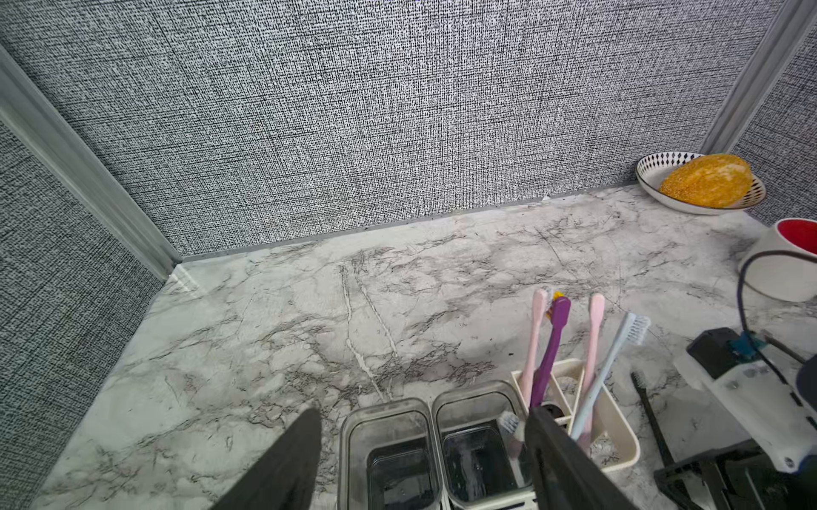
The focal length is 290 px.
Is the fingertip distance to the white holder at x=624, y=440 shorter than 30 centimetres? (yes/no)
yes

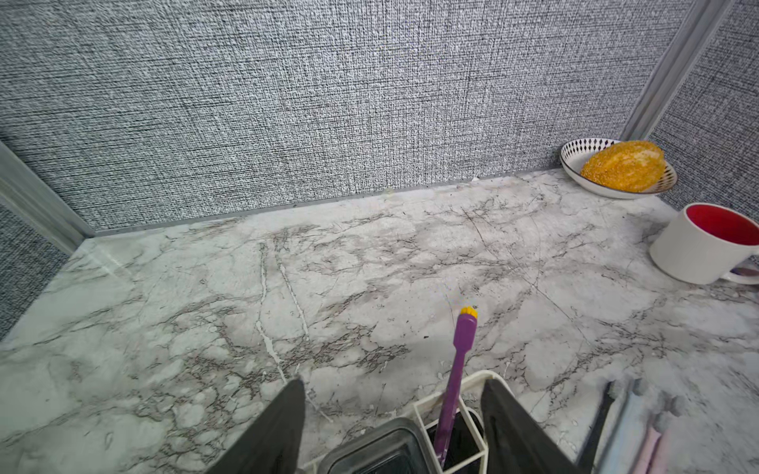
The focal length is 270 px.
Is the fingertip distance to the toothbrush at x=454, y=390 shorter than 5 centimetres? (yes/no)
no

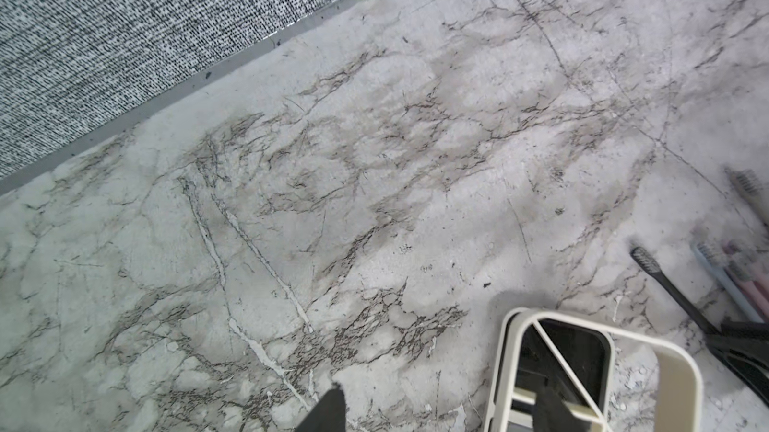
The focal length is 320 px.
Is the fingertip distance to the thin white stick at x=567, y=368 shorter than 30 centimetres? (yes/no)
yes

